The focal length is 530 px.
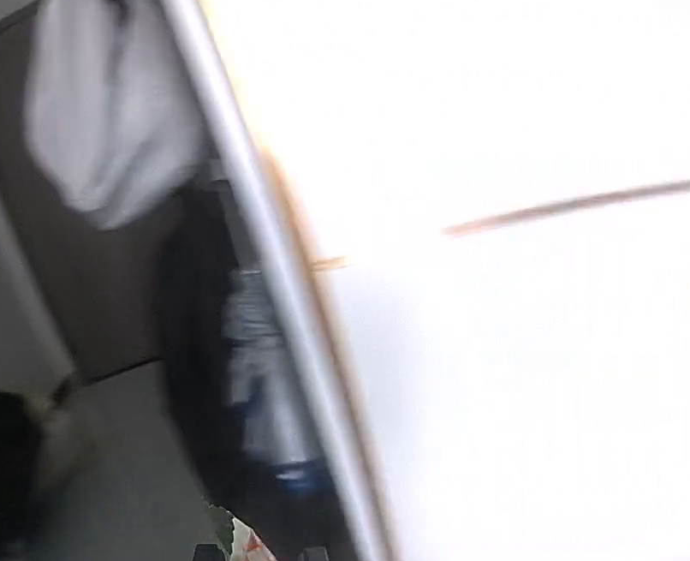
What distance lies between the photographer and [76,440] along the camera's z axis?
1.60 meters

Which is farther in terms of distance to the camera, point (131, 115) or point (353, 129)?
point (131, 115)

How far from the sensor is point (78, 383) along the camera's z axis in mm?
2520

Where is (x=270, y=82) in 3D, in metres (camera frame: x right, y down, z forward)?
(-0.041, -0.126, 0.314)

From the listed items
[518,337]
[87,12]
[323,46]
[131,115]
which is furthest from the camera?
[87,12]

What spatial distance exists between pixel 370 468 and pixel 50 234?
2.50 metres

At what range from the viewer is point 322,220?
33.7 centimetres

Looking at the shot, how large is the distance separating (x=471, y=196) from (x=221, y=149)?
0.16 m

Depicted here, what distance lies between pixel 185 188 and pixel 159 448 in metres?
1.36

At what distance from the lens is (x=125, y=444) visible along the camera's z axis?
1709mm

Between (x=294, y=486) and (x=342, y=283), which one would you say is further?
(x=294, y=486)

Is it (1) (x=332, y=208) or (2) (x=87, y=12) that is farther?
(2) (x=87, y=12)

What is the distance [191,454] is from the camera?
22.37 inches

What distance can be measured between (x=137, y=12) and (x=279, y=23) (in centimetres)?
27.5

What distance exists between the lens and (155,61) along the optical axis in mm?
463

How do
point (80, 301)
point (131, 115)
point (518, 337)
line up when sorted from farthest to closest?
point (80, 301)
point (131, 115)
point (518, 337)

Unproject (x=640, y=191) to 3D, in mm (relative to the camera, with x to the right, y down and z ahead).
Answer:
(232, -84, 369)

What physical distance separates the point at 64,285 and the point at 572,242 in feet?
8.49

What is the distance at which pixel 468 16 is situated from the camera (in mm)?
324

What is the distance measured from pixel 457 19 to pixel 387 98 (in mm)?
80

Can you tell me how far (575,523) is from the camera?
43.2cm

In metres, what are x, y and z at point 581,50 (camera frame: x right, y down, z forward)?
(0.177, -0.180, 0.340)

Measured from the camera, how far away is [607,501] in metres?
0.43
